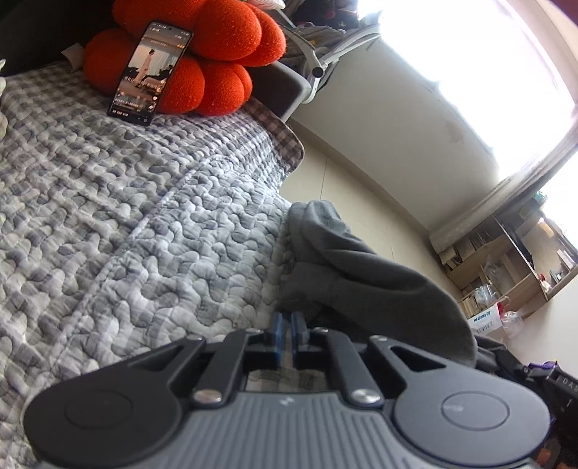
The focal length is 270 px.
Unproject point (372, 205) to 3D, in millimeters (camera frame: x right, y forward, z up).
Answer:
(629, 1892, 354)

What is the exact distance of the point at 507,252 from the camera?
1770 mm

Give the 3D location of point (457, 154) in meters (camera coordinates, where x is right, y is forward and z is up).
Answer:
(1.387, 1.763, 0.808)

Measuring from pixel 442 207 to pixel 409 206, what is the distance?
31.5cm

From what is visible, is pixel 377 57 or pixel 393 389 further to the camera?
pixel 377 57

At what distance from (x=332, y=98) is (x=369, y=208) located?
2.859 ft

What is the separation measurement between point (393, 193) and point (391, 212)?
0.566ft

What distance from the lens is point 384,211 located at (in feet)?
6.535

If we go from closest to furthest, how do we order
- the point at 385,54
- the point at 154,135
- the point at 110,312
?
the point at 110,312 → the point at 154,135 → the point at 385,54

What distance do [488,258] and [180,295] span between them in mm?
2394

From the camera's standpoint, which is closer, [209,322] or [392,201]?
[209,322]

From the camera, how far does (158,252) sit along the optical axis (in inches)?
7.62

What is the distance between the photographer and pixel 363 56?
1.504 metres

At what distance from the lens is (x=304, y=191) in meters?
1.352

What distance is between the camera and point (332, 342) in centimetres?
9.1

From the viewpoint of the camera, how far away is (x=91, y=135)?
235mm

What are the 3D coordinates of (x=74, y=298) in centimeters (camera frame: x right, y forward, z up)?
(-14.4, 14.1, -3.0)

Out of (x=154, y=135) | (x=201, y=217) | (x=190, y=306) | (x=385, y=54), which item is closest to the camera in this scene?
(x=190, y=306)

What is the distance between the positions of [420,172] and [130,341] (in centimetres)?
226.2

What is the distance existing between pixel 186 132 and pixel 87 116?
5.98 inches

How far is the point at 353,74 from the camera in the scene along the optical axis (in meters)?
1.605

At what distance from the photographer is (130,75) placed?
25.9 cm

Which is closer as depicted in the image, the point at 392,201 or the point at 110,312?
the point at 110,312
